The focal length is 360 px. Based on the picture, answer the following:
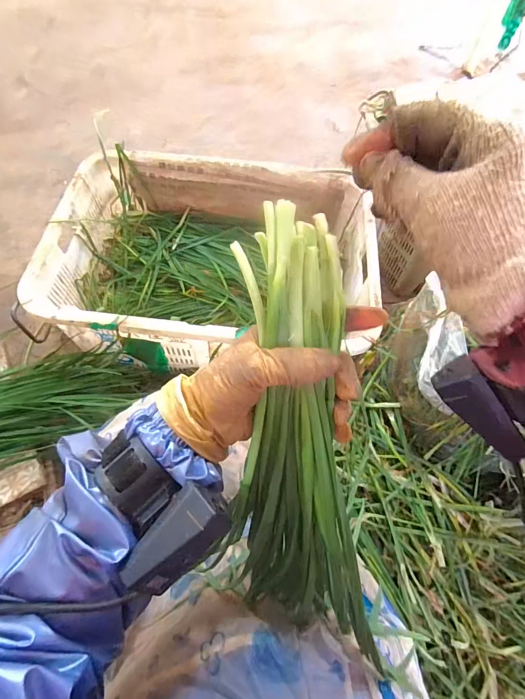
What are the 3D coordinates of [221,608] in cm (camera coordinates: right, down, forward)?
(-3.6, 22.8, 31.5)

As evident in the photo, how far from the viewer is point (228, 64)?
1.602 meters

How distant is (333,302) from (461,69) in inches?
91.15

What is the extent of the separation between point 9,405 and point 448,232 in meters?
0.716

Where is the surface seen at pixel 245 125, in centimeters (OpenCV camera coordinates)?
(-7.5, -97.2, 155.3)

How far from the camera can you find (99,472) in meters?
0.236

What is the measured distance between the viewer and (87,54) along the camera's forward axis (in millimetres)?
1598

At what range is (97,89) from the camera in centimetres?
151.1

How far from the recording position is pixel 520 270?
172 millimetres

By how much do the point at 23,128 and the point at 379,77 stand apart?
1645 millimetres

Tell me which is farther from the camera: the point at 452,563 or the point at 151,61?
the point at 151,61

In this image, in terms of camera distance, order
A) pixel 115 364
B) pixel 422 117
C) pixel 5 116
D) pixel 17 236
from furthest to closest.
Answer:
pixel 5 116 → pixel 17 236 → pixel 115 364 → pixel 422 117

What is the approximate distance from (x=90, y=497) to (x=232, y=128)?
1.678 metres

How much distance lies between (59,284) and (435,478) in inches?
32.58

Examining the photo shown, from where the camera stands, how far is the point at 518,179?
173mm

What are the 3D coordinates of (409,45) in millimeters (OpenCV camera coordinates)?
(793, -1640, 1931)

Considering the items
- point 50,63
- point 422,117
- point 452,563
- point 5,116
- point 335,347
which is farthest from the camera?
point 50,63

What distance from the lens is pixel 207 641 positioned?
285 millimetres

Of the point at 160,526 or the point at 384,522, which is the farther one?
the point at 384,522

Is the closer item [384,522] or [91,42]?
[384,522]

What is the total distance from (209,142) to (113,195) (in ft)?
2.506

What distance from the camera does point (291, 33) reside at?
6.066ft

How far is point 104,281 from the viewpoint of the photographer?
35.59 inches
